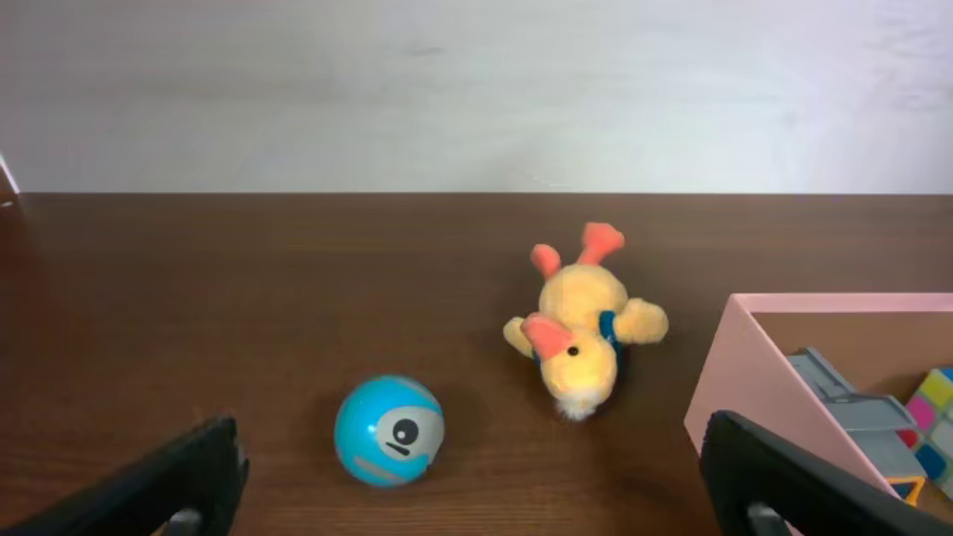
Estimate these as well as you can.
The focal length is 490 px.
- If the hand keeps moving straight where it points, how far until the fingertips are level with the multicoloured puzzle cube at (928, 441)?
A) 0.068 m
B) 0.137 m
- B
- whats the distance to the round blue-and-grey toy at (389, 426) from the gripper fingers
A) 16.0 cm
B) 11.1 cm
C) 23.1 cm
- A
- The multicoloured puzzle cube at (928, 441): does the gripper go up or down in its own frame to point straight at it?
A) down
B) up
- A
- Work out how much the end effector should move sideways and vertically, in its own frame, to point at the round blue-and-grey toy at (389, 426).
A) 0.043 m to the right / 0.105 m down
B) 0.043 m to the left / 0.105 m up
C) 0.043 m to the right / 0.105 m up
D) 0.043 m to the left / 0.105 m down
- D
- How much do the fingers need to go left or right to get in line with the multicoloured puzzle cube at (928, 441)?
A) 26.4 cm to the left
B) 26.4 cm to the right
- B
